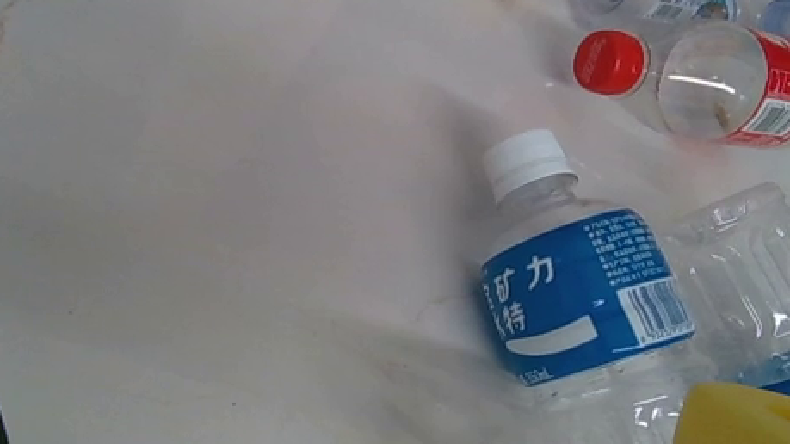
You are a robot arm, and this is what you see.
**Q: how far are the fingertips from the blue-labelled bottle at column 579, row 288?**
15.3 centimeters

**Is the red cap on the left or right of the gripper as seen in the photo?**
Right

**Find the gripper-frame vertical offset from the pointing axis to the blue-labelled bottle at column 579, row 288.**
6.0 centimeters down

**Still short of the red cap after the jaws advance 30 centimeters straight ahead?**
No

